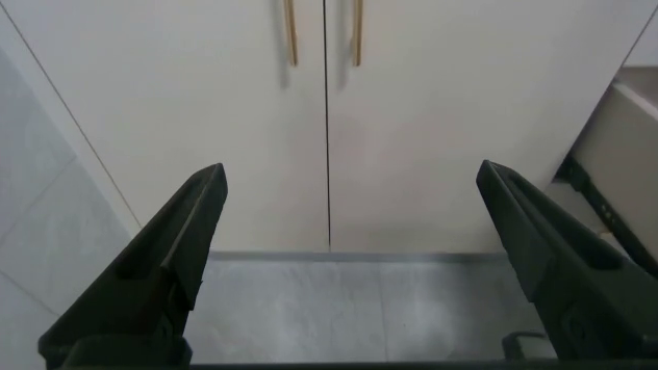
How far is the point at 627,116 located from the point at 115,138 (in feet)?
2.549

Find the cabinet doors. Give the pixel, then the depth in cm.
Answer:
[434,133], 55.4 cm

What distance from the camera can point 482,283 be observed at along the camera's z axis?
84.3cm

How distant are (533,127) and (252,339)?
2.244 feet

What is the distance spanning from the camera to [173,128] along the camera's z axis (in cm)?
54.1

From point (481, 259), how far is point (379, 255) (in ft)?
0.878

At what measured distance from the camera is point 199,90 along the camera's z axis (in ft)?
1.630

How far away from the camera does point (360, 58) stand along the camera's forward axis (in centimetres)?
45.8

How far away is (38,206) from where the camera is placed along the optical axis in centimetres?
51.3

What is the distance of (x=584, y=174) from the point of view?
1.876ft

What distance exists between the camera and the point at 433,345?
2.428ft

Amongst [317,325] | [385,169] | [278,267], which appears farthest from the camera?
[278,267]

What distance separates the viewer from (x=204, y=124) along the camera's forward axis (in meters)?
0.537

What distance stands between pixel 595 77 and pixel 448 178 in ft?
0.836

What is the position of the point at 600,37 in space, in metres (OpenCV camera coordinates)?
(0.355, -0.193, 0.448)

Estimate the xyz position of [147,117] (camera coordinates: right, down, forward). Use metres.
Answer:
(-0.280, -0.103, 0.528)

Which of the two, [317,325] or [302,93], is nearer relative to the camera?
[302,93]
